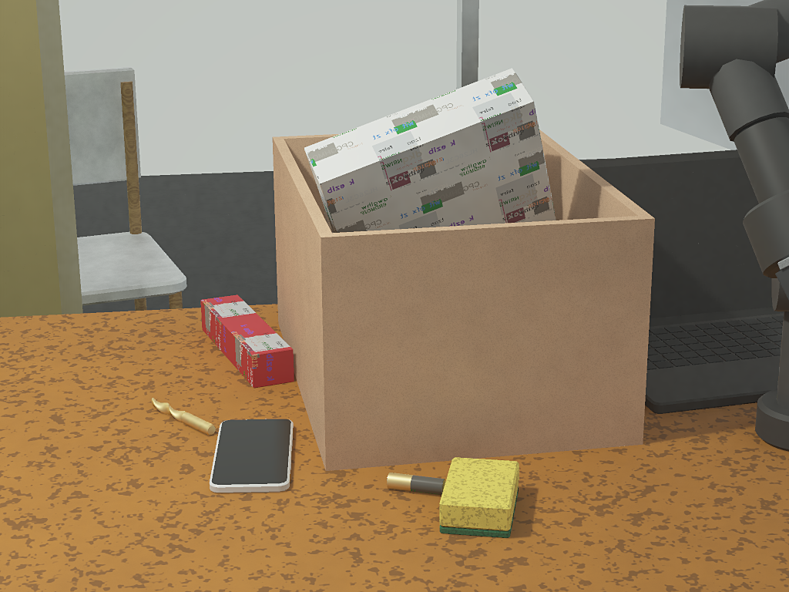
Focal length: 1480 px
Tell me if the spot at (35, 256) is nearer to the camera than 400 centimeters.

Yep.

Tell me if the battery at (415, 483) is nearer to the camera than 90 centimeters.

Nope.

Tell me if the sponge at (479, 498) is nearer to the camera than 68 centimeters.

Nope.

Tell me if the box at (439, 163) is nearer to the camera than 200 centimeters.

Yep.

Tell me if the spot at (719, 210) is nearer to the camera than 300 centimeters.

Yep.

Tell me if the spot at (456, 314) is nearer to the camera than 80 centimeters.

Nope.

Along the viewing direction, how far away is the spot at (496, 511) (centimeters)?

120 centimeters.

